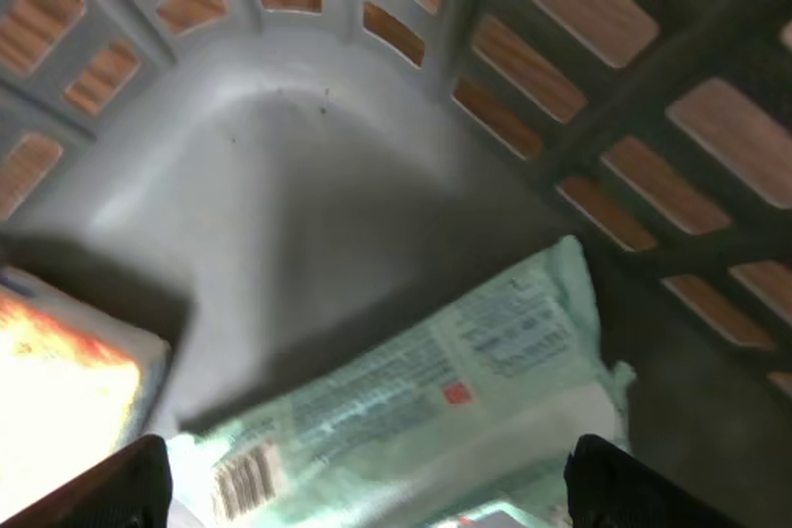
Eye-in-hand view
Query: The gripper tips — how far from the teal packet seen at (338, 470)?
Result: Close to 2.3 cm.
